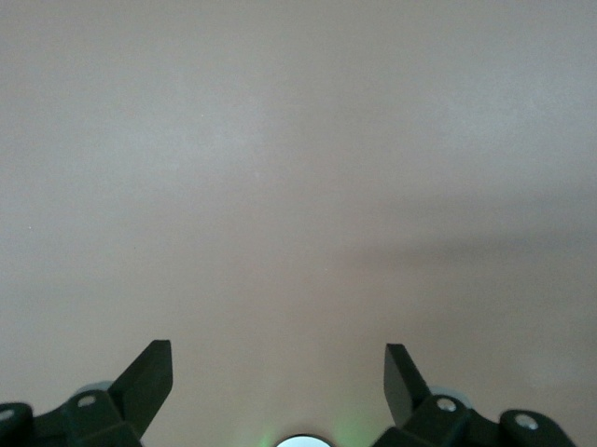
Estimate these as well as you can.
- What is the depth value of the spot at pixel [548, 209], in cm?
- About 63.0 centimetres.
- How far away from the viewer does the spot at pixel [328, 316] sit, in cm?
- About 67.4 centimetres.
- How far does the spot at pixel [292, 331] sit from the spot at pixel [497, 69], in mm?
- About 579 millimetres.
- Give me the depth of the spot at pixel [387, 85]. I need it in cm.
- About 60.6 centimetres.
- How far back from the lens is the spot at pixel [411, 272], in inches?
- About 25.8 inches.
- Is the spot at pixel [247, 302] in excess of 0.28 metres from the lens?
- Yes.
